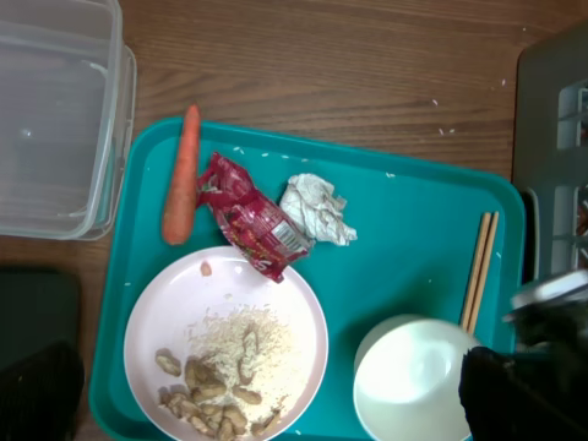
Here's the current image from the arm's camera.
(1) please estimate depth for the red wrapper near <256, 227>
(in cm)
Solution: Approximately 37.3 cm.
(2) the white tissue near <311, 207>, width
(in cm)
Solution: It's about 4.3 cm across.
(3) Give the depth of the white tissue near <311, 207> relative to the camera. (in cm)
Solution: Somewhere near 36.4 cm.
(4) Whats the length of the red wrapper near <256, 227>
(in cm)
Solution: Maybe 11.5 cm.
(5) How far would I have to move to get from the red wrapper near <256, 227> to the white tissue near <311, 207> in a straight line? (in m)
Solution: Around 0.054 m.
